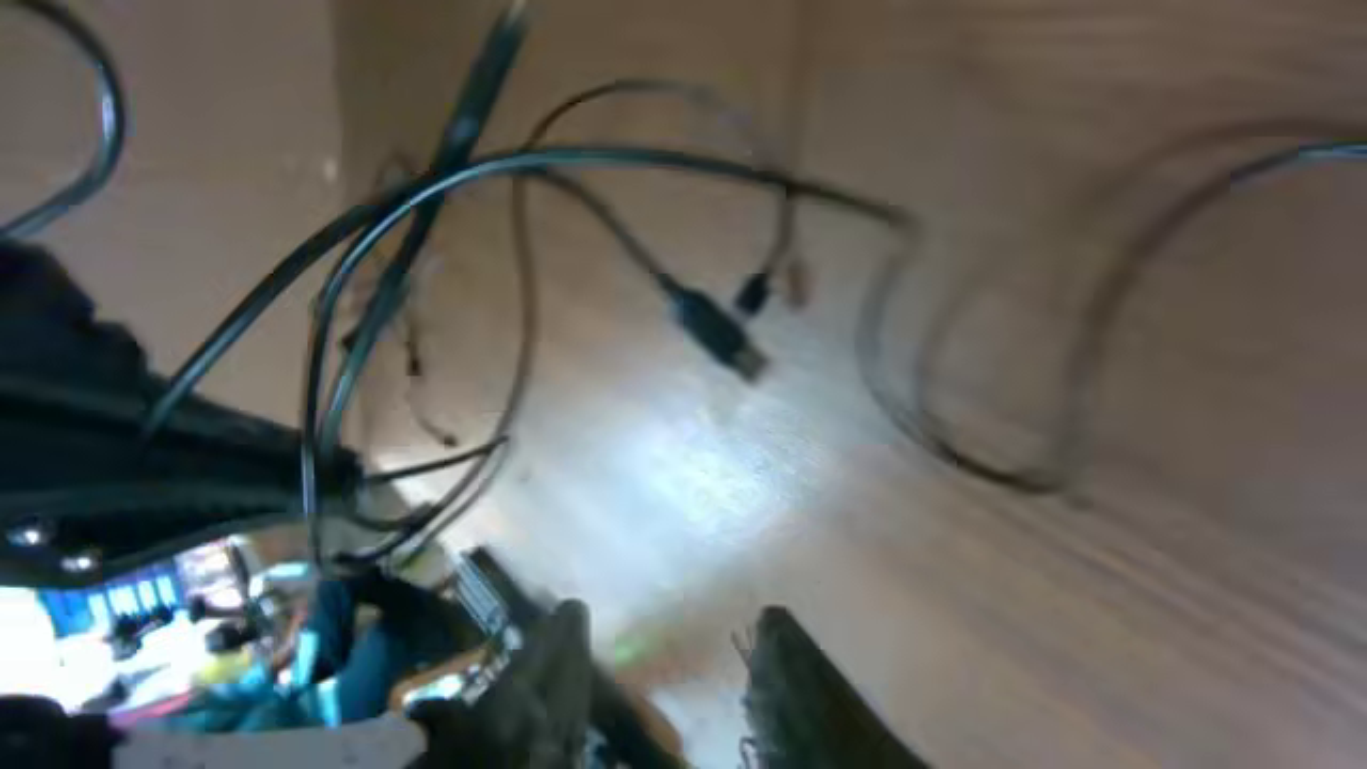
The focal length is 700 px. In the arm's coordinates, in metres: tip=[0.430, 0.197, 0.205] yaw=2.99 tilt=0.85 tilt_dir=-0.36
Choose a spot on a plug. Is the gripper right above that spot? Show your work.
Plug: at (716, 332)
Going straight down, the gripper lands at: (1148, 374)
Offset right in the image ≈ -0.208 m
Offset up in the image ≈ -0.019 m (measured parallel to the ground, though from here the point appears above the landing spot)
Image right, in the arm's axes = (cos(yaw), sin(yaw)) = (cos(2.99), sin(2.99)) = (-0.989, 0.151)
Image up, in the arm's axes = (-sin(yaw), cos(yaw)) = (-0.151, -0.989)
Move = offset right × image right + offset up × image up = -0.208 × (-0.989, 0.151) + (-0.019) × (-0.151, -0.989) = (0.209, -0.013) m
Goal = tip + move = (0.430, 0.197) + (0.209, -0.013) = (0.639, 0.184) m
Distance to move = √(0.209² + (-0.013)²) = 0.209 m
Lined up (within 0.02 m)? 0.209 ≥ 0.02, so no
